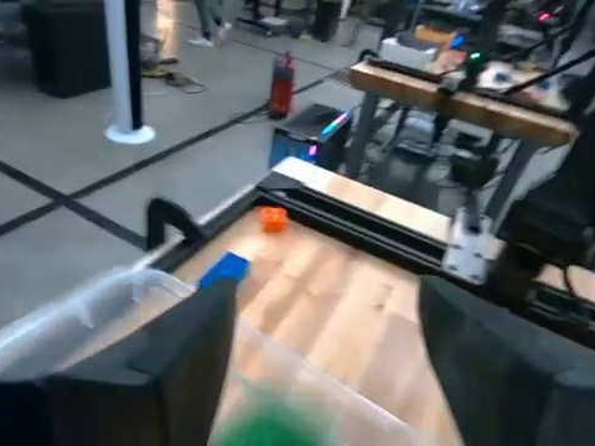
<question>What is the depth value of the point at (129, 102)? A rough figure will do.</question>
<answer>2.4 m</answer>
<question>Is it the case that the point at (331, 108) is closer to the camera than the point at (439, 159)?</question>
<answer>yes</answer>
<question>Give the 3D distance separating the point at (398, 286) and the point at (439, 159). A rough figure will do.</question>
<answer>2.2 m</answer>
<question>Report the depth value at the point at (98, 140). A rough figure will do.</question>
<answer>2.4 m</answer>
<question>What's the camera depth reading for the point at (398, 286)? A rough figure will do.</question>
<answer>0.5 m</answer>
<question>Compare the point at (160, 378) with the point at (241, 112): which one is closer to the camera?</question>
<answer>the point at (160, 378)</answer>
<question>Distance, the point at (160, 378) to the point at (241, 112)? A rough figure will do.</question>
<answer>3.3 m</answer>
